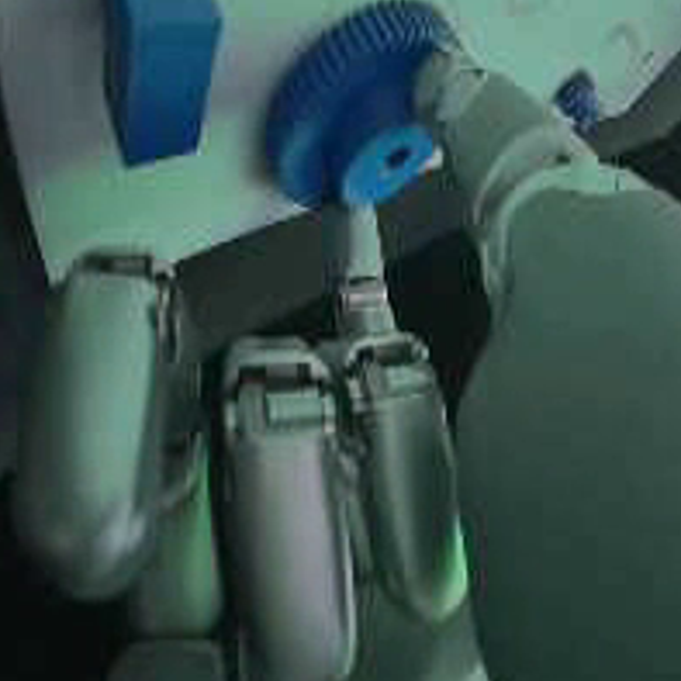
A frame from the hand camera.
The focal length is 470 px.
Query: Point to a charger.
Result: Not in view.
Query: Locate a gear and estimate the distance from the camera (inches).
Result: column 361, row 108, 4.4 in
